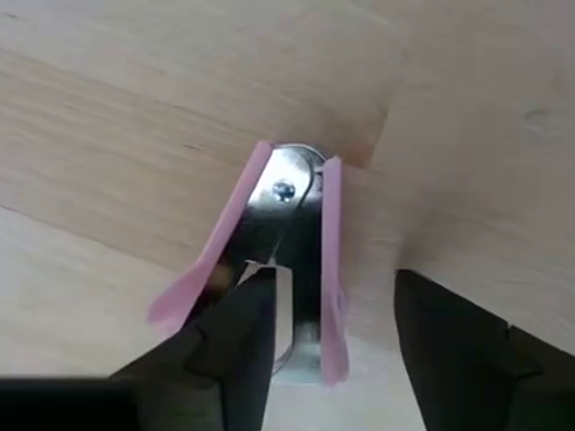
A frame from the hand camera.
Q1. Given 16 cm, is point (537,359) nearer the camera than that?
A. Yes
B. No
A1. A

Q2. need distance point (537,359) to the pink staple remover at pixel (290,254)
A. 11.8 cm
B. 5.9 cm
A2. B

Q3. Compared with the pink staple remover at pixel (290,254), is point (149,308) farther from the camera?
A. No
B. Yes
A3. B

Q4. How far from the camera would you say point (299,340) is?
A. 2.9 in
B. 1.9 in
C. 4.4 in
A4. C

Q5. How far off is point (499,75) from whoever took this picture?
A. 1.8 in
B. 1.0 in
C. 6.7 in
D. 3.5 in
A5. D

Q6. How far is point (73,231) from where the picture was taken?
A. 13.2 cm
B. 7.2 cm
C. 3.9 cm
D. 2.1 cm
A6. A

